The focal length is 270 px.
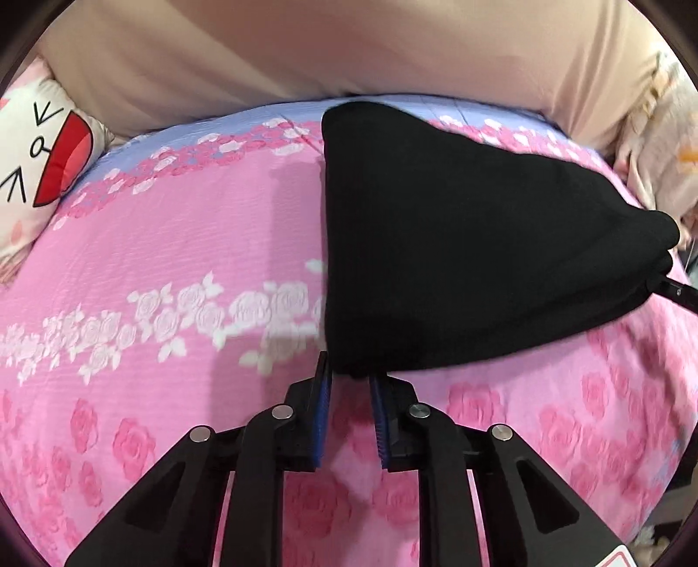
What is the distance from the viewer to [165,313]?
14.9cm

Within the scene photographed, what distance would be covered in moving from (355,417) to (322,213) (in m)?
0.150

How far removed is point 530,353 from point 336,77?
455mm

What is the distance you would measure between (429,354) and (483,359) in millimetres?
36

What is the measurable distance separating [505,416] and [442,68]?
0.483 meters

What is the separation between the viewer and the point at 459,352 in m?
0.125

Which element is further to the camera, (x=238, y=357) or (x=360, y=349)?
(x=238, y=357)

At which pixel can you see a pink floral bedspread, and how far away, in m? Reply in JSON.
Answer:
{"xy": [153, 262], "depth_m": 0.174}

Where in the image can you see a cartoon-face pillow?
(39, 148)

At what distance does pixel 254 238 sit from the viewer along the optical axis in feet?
0.617

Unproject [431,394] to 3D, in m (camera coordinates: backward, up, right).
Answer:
(-0.124, -0.052, 0.040)

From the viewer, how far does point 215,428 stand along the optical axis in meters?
0.112

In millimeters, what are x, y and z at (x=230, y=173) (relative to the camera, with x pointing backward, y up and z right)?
(-246, 124, -128)

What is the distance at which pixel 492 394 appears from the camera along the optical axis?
0.401ft

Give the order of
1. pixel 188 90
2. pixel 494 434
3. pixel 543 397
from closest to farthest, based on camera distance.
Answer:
1. pixel 494 434
2. pixel 543 397
3. pixel 188 90

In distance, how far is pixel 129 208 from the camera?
0.222 m

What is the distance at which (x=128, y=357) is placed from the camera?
0.128m

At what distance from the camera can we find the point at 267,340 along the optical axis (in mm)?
143

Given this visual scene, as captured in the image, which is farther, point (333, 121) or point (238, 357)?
point (333, 121)
